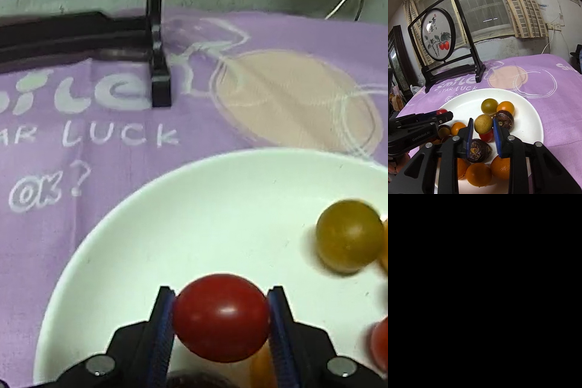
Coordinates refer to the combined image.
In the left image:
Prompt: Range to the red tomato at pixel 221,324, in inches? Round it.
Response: Looks like 4 in.

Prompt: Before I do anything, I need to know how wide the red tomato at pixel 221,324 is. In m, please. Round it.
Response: I'd put it at 0.03 m.

